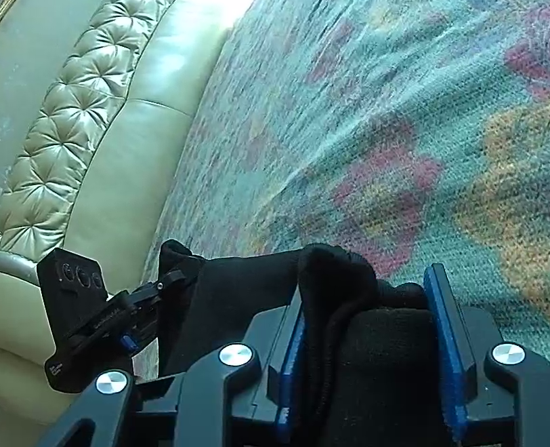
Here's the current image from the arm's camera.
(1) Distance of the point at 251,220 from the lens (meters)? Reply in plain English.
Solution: Looking through the camera, the point at 251,220 is about 0.379m away.
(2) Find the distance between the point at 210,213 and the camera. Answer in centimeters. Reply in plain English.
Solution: The range from the camera to the point at 210,213 is 60.7cm.
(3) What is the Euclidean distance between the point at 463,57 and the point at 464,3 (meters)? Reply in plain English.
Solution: The direct distance between the point at 463,57 and the point at 464,3 works out to 0.037m.
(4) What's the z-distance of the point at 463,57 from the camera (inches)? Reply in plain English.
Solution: Measured from the camera, the point at 463,57 is 6.2in away.
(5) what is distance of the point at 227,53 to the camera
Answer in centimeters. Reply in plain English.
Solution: The camera sees the point at 227,53 at a depth of 116.8cm.
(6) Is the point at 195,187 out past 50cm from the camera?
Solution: yep
